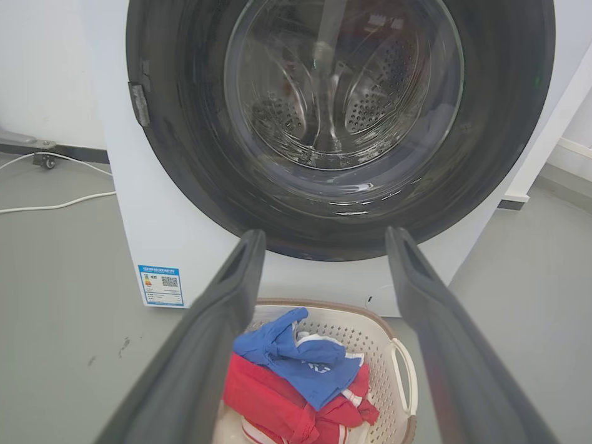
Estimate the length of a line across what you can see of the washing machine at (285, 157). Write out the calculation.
Physical size ≈ 55.5 cm
Edges: (109, 157), (518, 157)
Size in pixels = 518 − 109 = 409 px
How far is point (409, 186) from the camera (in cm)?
46.0
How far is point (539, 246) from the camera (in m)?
1.119
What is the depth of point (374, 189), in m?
0.484
